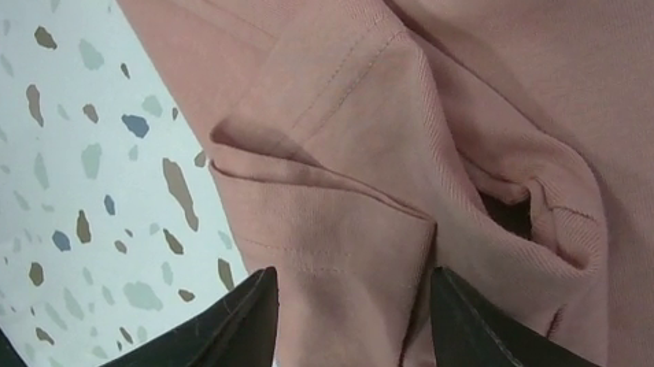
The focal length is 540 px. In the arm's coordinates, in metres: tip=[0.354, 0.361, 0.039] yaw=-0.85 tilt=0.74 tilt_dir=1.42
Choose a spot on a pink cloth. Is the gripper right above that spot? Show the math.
Pink cloth: at (381, 48)
Spot straight below the gripper: (372, 263)
Error right in the image ~ 0.005 m
Error up in the image ~ 0.061 m
Image right, in the arm's axes = (cos(yaw), sin(yaw)) = (cos(-0.85), sin(-0.85)) = (0.660, -0.751)
Image up, in the arm's axes = (-sin(yaw), cos(yaw)) = (0.751, 0.660)
Move = error right * image right + error up * image up = 0.005 * (0.660, -0.751) + 0.061 * (0.751, 0.660) = (0.049, 0.037) m
Target = tip + move = (0.354, 0.361) + (0.049, 0.037) = (0.403, 0.398) m
Length of the move = sqrt(0.049**2 + 0.037**2) = 0.061 m
Lined up (within 0.02 m)? 0.061 >= 0.02, so no
